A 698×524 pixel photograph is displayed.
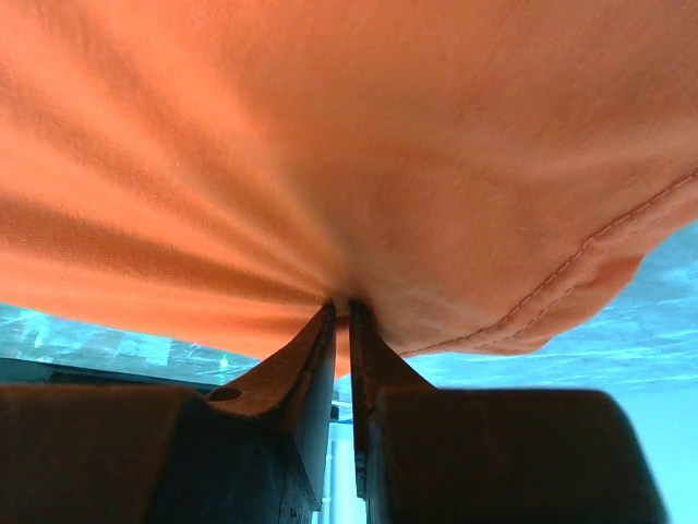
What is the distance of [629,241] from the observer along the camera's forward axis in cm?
10.3

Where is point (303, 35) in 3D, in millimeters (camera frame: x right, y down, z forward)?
(-8, -32, 61)

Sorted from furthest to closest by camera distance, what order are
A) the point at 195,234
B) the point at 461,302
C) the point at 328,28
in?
1. the point at 461,302
2. the point at 195,234
3. the point at 328,28

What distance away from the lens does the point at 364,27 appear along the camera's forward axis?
0.06m

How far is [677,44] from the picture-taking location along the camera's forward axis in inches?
2.48

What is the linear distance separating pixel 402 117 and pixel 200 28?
35 millimetres

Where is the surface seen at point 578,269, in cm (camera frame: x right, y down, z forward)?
(5.9, 0.2, 11.3)

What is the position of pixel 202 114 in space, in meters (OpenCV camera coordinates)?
(-0.028, -0.026, 0.075)

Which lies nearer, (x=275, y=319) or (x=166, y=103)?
(x=166, y=103)

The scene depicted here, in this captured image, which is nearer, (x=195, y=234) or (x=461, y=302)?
(x=195, y=234)

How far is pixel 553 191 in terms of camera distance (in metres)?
0.09

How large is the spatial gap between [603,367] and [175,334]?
220 millimetres

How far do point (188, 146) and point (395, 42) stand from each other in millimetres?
45

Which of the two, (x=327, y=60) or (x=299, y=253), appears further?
(x=299, y=253)

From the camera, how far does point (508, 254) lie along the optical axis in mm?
113

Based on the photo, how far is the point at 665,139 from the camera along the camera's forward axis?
79mm

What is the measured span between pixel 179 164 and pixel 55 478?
7.0cm

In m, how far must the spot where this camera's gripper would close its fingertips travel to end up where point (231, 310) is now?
0.04

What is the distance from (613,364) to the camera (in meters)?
0.23

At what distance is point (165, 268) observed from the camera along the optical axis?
122mm

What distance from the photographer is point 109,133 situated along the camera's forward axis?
0.08m

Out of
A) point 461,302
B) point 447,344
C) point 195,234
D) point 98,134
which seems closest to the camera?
point 98,134

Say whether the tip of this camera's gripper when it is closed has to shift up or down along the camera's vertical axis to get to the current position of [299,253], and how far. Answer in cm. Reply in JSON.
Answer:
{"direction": "up", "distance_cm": 2.0}

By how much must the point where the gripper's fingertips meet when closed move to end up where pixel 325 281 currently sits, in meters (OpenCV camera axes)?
(-0.004, -0.012, -0.019)

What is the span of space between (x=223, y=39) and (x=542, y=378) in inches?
10.36

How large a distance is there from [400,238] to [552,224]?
0.04 meters

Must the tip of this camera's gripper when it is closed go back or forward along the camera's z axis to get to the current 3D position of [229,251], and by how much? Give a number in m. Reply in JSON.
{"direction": "back", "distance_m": 0.032}
